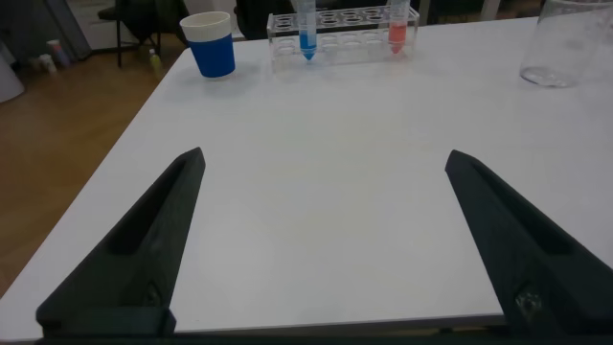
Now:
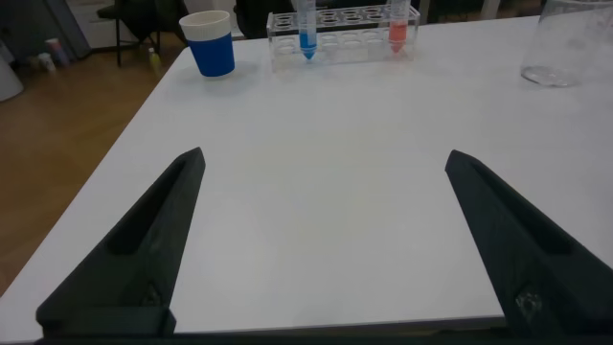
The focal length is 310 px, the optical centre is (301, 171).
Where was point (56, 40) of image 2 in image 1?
[57, 42]
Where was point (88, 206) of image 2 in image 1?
[89, 206]
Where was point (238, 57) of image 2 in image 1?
[238, 57]
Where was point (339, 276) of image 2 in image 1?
[339, 275]
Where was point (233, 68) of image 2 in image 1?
[233, 69]
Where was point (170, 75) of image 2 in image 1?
[170, 76]
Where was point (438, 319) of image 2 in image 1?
[437, 318]
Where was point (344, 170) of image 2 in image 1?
[344, 170]
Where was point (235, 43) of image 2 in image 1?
[235, 44]
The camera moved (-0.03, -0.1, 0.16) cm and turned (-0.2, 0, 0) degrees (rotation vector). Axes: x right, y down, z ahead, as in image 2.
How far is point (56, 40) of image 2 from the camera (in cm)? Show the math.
Same point in image 1: (57, 42)
Lens distortion: small
Without the rotation = (57, 42) rotated by (0.2, 0, 0) degrees = (57, 41)
Shift in x = 57 - 56 = 1 px, too small to triangulate
Depth: about 249.3 cm
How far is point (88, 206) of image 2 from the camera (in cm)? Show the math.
Same point in image 1: (89, 206)
Lens distortion: small
Without the rotation = (89, 206) rotated by (0.2, 0, 0) degrees = (89, 205)
Shift in x = 89 - 88 = 1 px, too small to triangulate
Depth: about 31.8 cm
